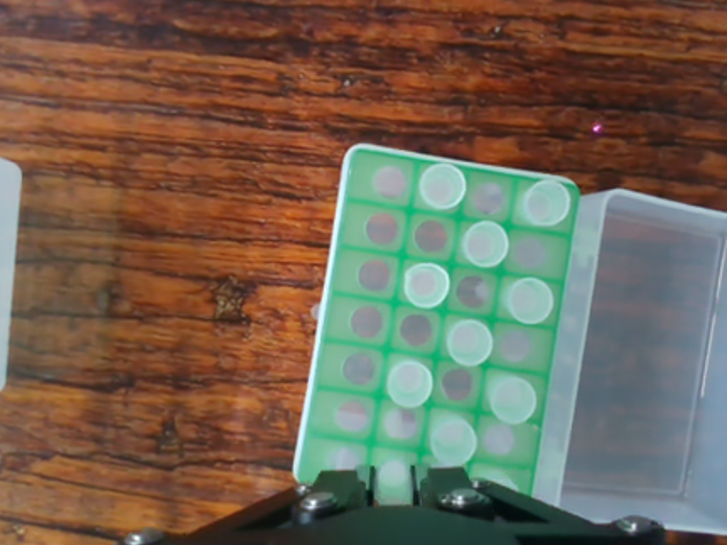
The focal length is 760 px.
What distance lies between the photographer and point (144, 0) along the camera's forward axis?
0.40 meters

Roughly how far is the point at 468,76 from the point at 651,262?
0.14 meters

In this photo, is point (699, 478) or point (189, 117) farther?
point (189, 117)

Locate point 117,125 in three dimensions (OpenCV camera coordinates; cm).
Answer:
(-12.8, -7.6, 40.5)

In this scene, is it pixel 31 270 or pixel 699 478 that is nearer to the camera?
pixel 699 478

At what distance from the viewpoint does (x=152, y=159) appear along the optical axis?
40.5cm

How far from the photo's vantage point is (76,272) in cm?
40.6

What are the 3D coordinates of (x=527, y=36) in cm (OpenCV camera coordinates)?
(8.7, -12.5, 40.1)

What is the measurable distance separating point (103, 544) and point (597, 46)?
0.37 meters

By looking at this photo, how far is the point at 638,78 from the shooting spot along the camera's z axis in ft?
1.31

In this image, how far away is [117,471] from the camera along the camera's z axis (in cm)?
40.6

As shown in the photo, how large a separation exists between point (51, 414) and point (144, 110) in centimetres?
16.5

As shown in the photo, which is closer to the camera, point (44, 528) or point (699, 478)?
point (699, 478)

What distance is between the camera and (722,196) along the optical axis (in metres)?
0.40

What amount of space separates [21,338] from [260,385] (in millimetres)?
125

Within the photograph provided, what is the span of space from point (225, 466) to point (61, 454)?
3.31 inches

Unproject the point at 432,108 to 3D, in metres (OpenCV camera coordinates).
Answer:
(0.037, -0.087, 0.402)

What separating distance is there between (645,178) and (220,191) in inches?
8.88

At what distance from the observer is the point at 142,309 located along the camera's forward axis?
1.330 feet

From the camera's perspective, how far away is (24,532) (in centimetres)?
40.7

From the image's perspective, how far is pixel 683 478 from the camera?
1.254 ft
